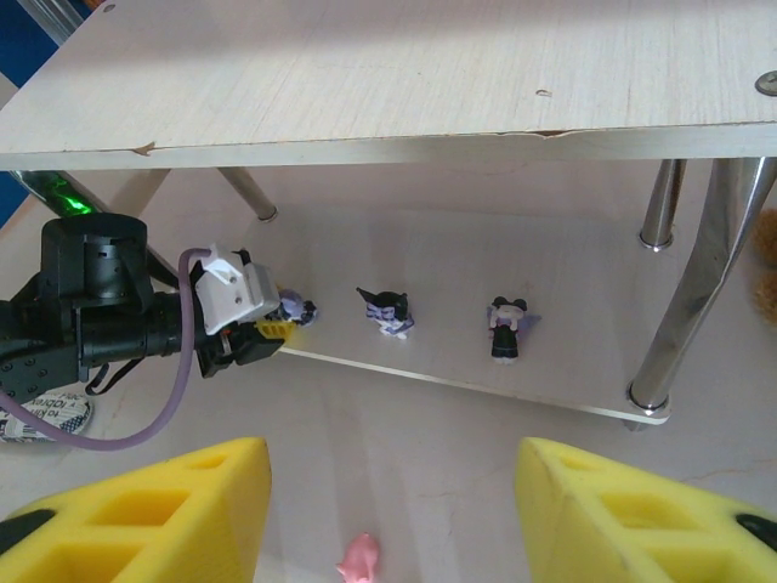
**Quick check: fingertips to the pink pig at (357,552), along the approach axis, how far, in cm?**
Estimated 21.3 centimetres.

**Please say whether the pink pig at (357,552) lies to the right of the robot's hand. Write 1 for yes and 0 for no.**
0

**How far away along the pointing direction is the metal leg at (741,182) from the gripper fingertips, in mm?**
121 millimetres ahead.

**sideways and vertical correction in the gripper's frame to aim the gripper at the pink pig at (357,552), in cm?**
The sideways and vertical offset from the gripper's axis to the pink pig at (357,552) is 3.0 centimetres to the left and 33.8 centimetres down.

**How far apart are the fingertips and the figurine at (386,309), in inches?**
It's 14.1 inches.

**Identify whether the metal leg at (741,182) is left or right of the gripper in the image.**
Right, I think.

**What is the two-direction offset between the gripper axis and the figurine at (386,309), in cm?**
The alignment correction needed for the figurine at (386,309) in the tool frame is 0.4 centimetres to the left and 14.5 centimetres down.

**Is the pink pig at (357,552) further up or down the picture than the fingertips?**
The pink pig at (357,552) is further down in the picture.

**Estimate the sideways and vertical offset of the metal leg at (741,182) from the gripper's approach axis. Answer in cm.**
It's 14.0 centimetres to the right and 2.6 centimetres up in the gripper's frame.

